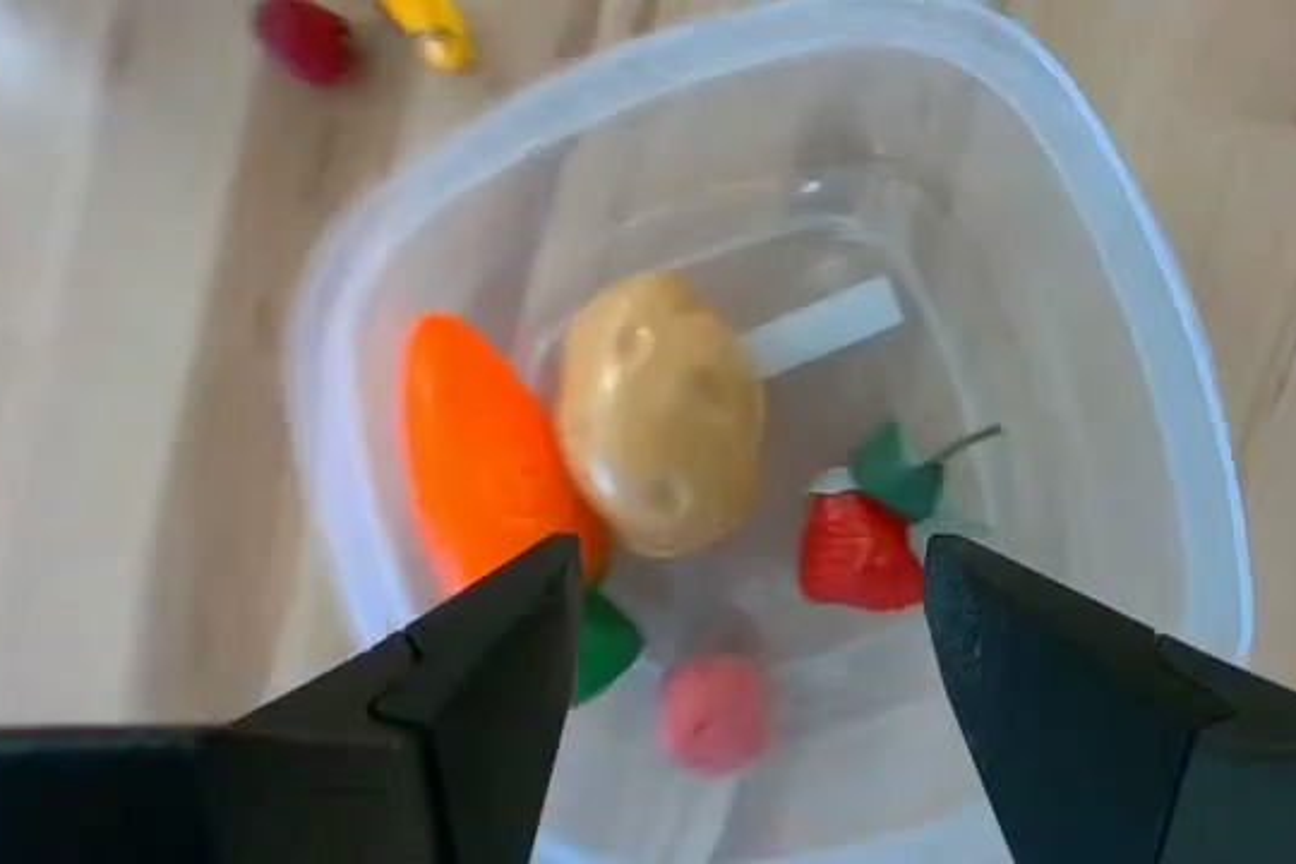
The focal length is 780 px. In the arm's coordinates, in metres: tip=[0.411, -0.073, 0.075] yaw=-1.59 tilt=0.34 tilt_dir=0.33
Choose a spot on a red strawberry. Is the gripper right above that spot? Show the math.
Red strawberry: pixel (862, 567)
Where the gripper would land: (783, 507)
Offset right in the picture ≈ 0.017 m
Offset up in the picture ≈ -0.009 m
Picture right, in the arm's axes = (cos(yaw), sin(yaw)) = (cos(-1.59), sin(-1.59)) = (-0.019, -1.000)
Picture up, in the arm's axes = (-sin(yaw), cos(yaw)) = (1.000, -0.019)
Move = offset right × picture right + offset up × picture up = 0.017 × (-0.019, -1.000) + (-0.009) × (1.000, -0.019) = (-0.009, -0.017) m
Goal = tip + move = (0.411, -0.073) + (-0.009, -0.017) = (0.402, -0.090) m
Length of the move = √((-0.009)² + (-0.017)²) = 0.019 m
Lined up (within 0.02 m)? 0.019 < 0.02, so yes
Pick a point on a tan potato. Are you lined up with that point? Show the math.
Tan potato: pixel (658, 418)
Where the gripper would land: (783, 507)
Offset right in the picture ≈ -0.023 m
Offset up in the picture ≈ 0.022 m
Picture right, in the arm's axes = (cos(yaw), sin(yaw)) = (cos(-1.59), sin(-1.59)) = (-0.019, -1.000)
Picture up, in the arm's axes = (-sin(yaw), cos(yaw)) = (1.000, -0.019)
Move = offset right × picture right + offset up × picture up = -0.023 × (-0.019, -1.000) + 0.022 × (1.000, -0.019) = (0.022, 0.023) m
Goal = tip + move = (0.411, -0.073) + (0.022, 0.023) = (0.433, -0.050) m
Length of the move = √(0.022² + 0.023²) = 0.032 m
Lined up (within 0.02 m)? 0.032 ≥ 0.02, so no
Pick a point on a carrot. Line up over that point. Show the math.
Carrot: pixel (493, 493)
Where the gripper would land: (783, 507)
Offset right in the picture ≈ -0.060 m
Offset up in the picture ≈ 0.007 m
Picture right, in the arm's axes = (cos(yaw), sin(yaw)) = (cos(-1.59), sin(-1.59)) = (-0.019, -1.000)
Picture up, in the arm's axes = (-sin(yaw), cos(yaw)) = (1.000, -0.019)
Move = offset right × picture right + offset up × picture up = -0.060 × (-0.019, -1.000) + 0.007 × (1.000, -0.019) = (0.008, 0.060) m
Goal = tip + move = (0.411, -0.073) + (0.008, 0.060) = (0.419, -0.013) m
Length of the move = √(0.008² + 0.060²) = 0.061 m
Lined up to begin with (within 0.02 m)? 0.061 ≥ 0.02, so no
